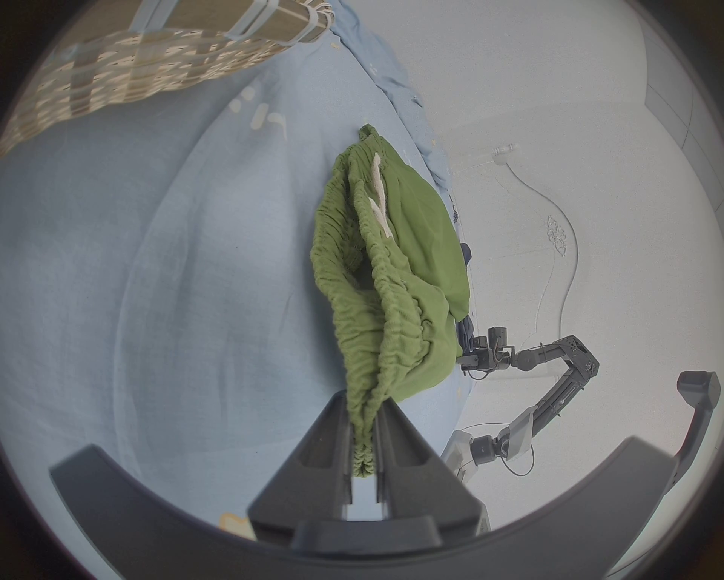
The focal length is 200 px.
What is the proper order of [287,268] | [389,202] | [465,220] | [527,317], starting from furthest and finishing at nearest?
1. [465,220]
2. [527,317]
3. [389,202]
4. [287,268]

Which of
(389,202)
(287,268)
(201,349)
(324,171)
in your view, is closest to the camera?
(201,349)

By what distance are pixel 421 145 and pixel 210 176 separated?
2.467 feet

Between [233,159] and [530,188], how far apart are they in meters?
1.38

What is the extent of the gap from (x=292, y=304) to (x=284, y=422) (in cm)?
6.7

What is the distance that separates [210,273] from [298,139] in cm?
12.3

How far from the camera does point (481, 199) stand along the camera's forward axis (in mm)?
1008

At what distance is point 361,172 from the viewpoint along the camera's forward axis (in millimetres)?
155

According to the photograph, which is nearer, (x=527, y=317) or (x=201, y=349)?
(x=201, y=349)

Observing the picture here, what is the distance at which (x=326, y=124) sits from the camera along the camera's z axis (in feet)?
0.52

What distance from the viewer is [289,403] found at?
0.10 m

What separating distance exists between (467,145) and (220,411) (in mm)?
1852

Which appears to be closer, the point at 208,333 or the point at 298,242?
the point at 208,333

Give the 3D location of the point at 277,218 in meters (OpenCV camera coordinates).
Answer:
(-0.050, -0.042, 0.106)

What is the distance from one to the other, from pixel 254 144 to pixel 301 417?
0.17 metres

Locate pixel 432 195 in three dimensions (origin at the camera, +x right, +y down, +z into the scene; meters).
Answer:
(0.110, -0.148, 0.276)

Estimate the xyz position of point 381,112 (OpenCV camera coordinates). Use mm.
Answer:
(44, -382, 330)

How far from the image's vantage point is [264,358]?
0.293 feet

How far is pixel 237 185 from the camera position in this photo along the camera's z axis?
3.33 inches

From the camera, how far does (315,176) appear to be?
0.449ft

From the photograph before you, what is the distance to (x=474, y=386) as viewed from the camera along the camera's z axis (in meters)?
0.81

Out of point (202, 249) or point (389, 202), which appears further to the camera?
point (389, 202)

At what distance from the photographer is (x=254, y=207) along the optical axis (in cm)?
9.3
